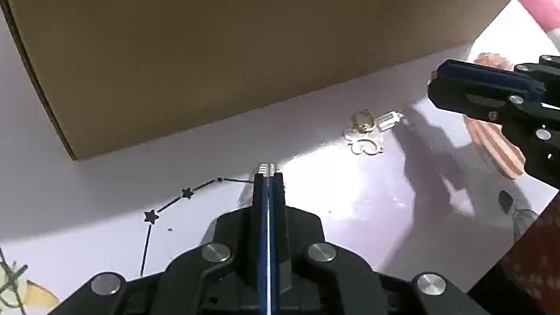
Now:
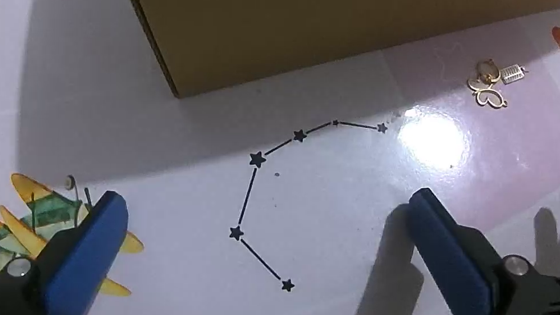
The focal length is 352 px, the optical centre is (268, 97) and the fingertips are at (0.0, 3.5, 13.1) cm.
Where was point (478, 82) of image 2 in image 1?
[354, 132]
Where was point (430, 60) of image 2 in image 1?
[309, 115]
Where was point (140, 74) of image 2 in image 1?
[41, 135]
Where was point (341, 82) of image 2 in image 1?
[224, 140]
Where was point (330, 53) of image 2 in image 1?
[214, 114]
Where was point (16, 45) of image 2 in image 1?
out of view
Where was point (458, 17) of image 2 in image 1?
[336, 73]
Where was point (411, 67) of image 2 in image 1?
[291, 122]
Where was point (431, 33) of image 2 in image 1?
[309, 89]
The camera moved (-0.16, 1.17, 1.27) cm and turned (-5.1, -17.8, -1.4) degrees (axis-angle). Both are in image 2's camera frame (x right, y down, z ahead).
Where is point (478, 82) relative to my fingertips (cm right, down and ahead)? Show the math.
Match in image 1: (354, 132)
Lens distortion: too large to triangulate
Estimated depth ≈ 14.0 cm
Right of the camera ≈ 9.6 cm
Down from the camera ≈ -0.7 cm
Offset = (right, down, depth) - fingertips = (9.6, -0.7, 14.0) - (0.0, 3.5, 13.1) = (9.6, -4.2, 0.9) cm
Between the fingers? no
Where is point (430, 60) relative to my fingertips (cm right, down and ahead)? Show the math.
Match in image 1: (309, 115)
Lens distortion: too large to triangulate
Estimated depth ≈ 14.4 cm
Right of the camera ≈ 7.2 cm
Down from the camera ≈ -1.6 cm
Offset = (right, down, depth) - fingertips = (7.2, -1.6, 14.4) - (0.0, 3.5, 13.1) = (7.2, -5.1, 1.3) cm
Between the fingers? no
